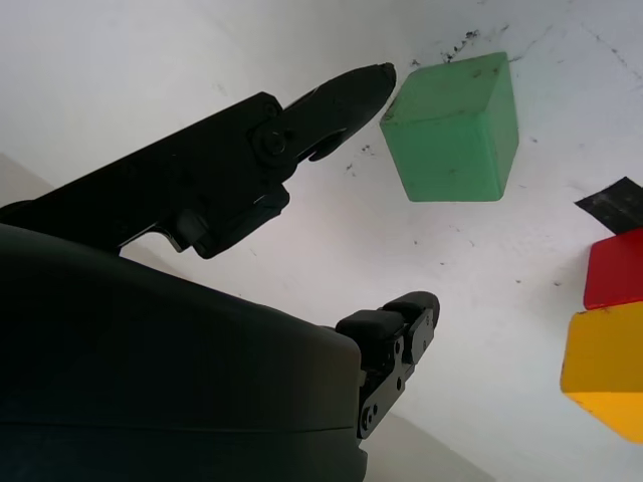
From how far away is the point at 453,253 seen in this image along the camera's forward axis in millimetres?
301

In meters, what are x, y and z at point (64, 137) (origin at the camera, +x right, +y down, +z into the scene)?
(-0.337, -0.134, 0.498)

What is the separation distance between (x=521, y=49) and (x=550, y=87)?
0.022m

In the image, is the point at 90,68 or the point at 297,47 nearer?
the point at 297,47

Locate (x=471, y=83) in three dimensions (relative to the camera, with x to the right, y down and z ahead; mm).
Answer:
(61, -68, 170)

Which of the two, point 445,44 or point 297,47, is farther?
point 297,47

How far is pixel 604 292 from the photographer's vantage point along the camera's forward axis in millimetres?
202

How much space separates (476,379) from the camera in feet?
1.467

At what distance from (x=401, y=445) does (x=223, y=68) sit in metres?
0.748

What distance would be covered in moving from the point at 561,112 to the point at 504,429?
1.568ft

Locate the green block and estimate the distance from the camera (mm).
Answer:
(454,127), 162 mm

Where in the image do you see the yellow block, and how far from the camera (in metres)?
(606, 371), 0.178 metres

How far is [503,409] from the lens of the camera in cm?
47.7

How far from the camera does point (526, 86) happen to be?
18.4 centimetres

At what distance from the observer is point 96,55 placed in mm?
332

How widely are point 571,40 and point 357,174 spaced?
15.2 cm

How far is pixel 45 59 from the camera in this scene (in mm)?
380

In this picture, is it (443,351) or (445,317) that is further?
(443,351)

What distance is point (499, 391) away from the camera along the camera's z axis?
0.443 metres
